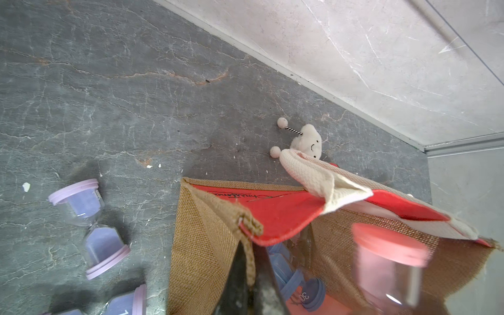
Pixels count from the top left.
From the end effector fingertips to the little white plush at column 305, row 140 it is 287 millimetres.
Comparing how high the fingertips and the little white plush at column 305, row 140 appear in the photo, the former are lower.
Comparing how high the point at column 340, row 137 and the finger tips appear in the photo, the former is higher.
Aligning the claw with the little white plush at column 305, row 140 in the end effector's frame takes 108 millimetres right and 54 millimetres down.
